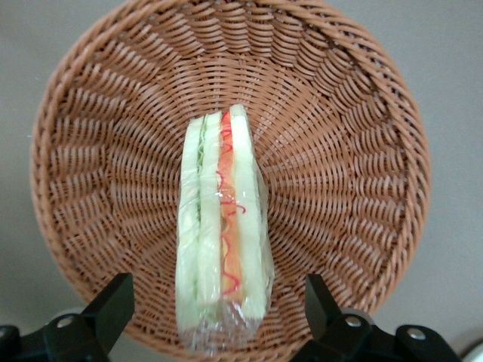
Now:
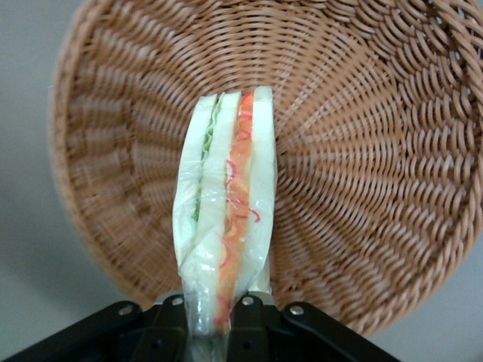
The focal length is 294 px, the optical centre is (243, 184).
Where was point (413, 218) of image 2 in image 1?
[366, 231]
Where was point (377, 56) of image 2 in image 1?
[320, 94]
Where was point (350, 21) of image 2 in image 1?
[294, 66]
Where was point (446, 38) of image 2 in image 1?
[368, 81]
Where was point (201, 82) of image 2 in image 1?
[168, 125]
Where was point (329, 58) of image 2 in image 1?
[279, 98]
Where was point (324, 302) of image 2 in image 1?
[297, 314]
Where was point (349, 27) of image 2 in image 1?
[293, 71]
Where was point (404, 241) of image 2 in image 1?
[361, 252]
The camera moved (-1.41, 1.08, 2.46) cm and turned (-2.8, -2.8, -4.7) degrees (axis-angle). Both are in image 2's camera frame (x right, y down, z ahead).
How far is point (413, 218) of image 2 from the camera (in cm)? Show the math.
In image 1: (366, 231)
Lens distortion: small
With the camera's turn undone = (366, 231) rotated by (2.8, 2.8, 4.7) degrees = (378, 228)
Disparity in x = 378 - 413 = -35 px
Pixels from centre = 378 - 243 = 135 px
Depth = (focal length * move right - pixels from centre * move ahead) / disparity = (294 * (-1.41) - 135 * 2.46) / (-35) = (-414.54 - 332.1) / (-35) = -746.64 / (-35) = 21.3 cm
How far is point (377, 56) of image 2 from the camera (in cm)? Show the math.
In image 1: (320, 94)
Lens distortion: small
With the camera's turn undone = (320, 94) rotated by (2.8, 2.8, 4.7) degrees = (345, 84)
Disparity in x = 345 - 377 = -32 px
Pixels from centre = 345 - 243 = 102 px
Depth = (focal length * move right - pixels from centre * move ahead) / disparity = (294 * (-1.41) - 102 * 2.46) / (-32) = (-414.54 - 250.92) / (-32) = -665.46 / (-32) = 20.8 cm
